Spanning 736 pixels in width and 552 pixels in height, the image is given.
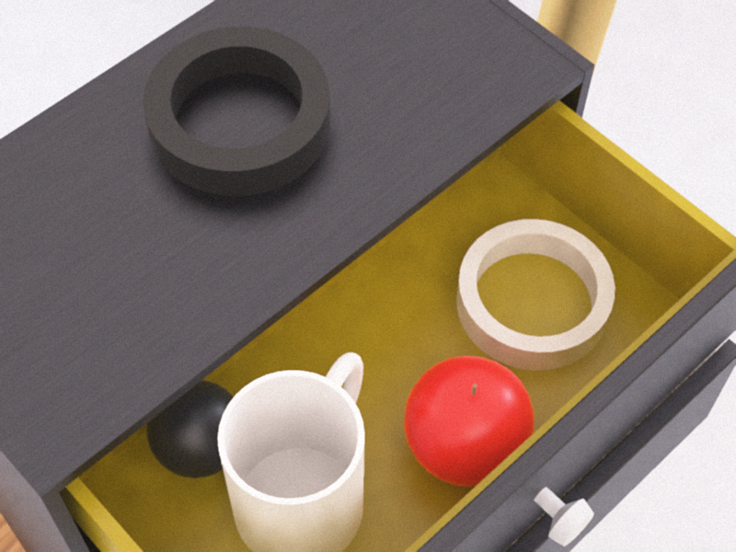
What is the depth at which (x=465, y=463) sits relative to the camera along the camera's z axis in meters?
0.704

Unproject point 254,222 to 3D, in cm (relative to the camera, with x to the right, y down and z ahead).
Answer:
(-6.4, -3.0, 71.6)

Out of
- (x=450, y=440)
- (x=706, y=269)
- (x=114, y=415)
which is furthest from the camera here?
(x=706, y=269)

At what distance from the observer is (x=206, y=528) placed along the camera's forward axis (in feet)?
2.414

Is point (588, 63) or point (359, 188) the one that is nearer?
point (359, 188)

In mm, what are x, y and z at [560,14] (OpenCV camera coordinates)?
(166, -225, 1095)

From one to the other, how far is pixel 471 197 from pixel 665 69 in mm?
1691

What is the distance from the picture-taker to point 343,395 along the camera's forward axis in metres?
0.673

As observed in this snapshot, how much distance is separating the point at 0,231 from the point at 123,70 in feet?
0.430

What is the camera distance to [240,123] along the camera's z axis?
753 millimetres

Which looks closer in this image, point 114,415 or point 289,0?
point 114,415

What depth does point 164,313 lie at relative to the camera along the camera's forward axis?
2.245 feet

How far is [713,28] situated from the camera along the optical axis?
249.6 cm

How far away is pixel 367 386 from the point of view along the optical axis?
0.785m

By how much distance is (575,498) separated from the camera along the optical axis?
0.762 meters

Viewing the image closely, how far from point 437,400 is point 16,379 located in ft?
0.745

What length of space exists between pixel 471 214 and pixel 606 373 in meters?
0.190

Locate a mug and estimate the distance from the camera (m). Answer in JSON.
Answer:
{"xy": [295, 459], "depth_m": 0.755}
